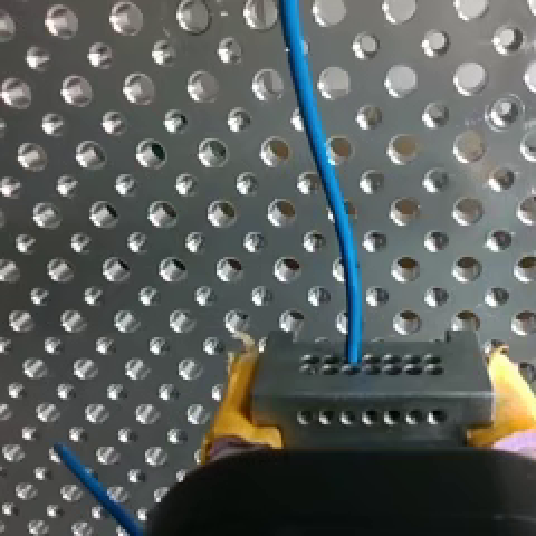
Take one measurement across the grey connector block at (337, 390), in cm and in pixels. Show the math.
Actual size: about 4.1 cm
Edges: (253, 390), (492, 390)
Size in pixels = 492 - 253 = 239 px
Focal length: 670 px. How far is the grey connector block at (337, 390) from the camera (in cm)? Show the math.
Depth = focal length * actual size / size in pixels = 670 * 4.1 / 239 = 11.5 cm
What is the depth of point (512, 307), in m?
0.23
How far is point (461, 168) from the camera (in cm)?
20.8
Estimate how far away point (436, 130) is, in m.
0.20
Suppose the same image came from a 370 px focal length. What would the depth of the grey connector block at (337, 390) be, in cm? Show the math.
Depth = focal length * actual size / size in pixels = 370 * 4.1 / 239 = 6.3 cm
